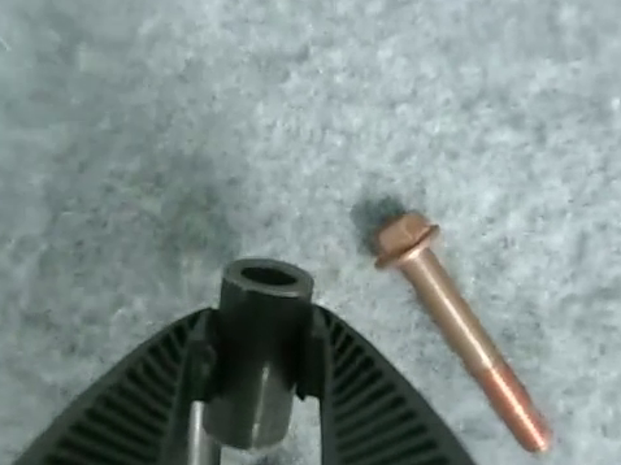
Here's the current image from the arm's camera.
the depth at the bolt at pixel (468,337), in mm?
Approximately 160 mm.
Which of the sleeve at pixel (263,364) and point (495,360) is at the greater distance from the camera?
Probably point (495,360).
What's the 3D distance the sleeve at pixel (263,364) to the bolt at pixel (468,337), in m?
Straight line: 0.070 m.
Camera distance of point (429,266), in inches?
The depth is 6.2 in.
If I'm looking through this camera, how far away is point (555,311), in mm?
About 164 mm.
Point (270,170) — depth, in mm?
Point (270,170) sits about 174 mm away.
